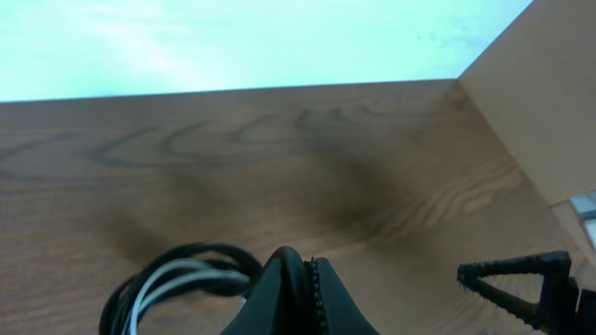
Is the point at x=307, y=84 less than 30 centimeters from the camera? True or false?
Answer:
False.
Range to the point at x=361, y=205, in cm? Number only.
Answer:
54
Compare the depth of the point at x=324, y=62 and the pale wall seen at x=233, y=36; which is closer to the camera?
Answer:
pale wall seen at x=233, y=36
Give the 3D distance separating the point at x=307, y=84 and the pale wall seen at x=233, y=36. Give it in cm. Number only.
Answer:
21
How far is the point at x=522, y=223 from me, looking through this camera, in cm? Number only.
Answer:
66
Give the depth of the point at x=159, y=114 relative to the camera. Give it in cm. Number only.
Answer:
49
